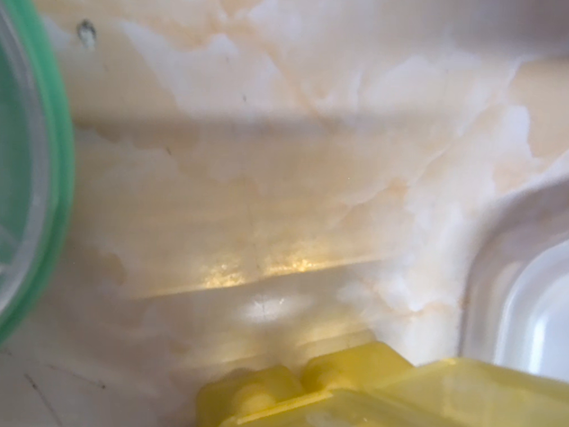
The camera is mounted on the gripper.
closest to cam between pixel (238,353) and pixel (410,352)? pixel (238,353)
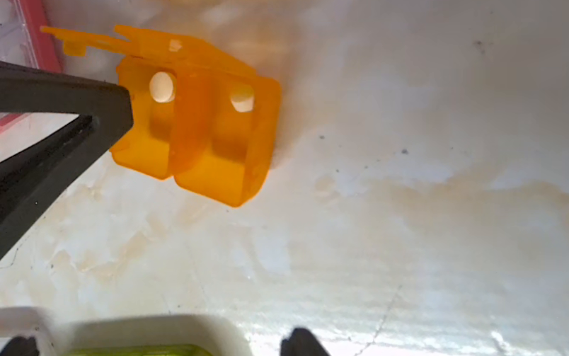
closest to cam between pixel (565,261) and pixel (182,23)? pixel (565,261)
